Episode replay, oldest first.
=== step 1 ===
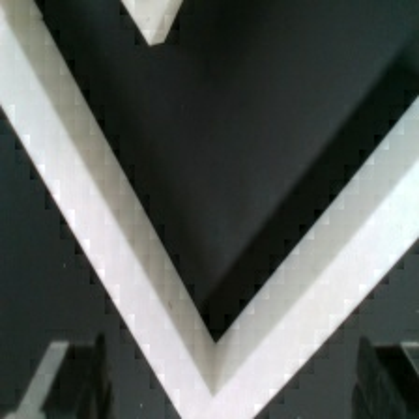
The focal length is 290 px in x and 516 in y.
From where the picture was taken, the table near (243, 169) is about 17.3 centimeters away.
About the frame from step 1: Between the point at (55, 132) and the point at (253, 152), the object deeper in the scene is the point at (253, 152).
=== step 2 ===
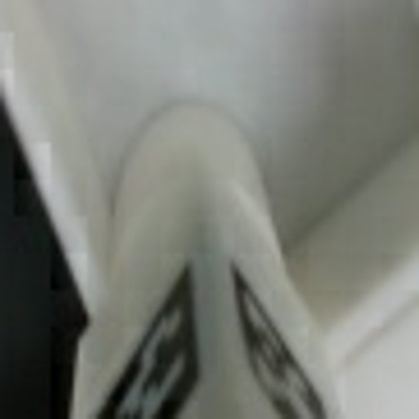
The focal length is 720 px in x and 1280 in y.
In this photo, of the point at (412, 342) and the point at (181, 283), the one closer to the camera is the point at (181, 283).
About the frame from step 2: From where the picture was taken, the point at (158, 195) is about 12.9 centimeters away.
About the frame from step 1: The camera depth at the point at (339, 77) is 16.1 centimeters.
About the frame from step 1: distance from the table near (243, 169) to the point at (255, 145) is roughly 1.0 centimeters
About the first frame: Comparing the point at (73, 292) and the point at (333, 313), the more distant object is the point at (73, 292).
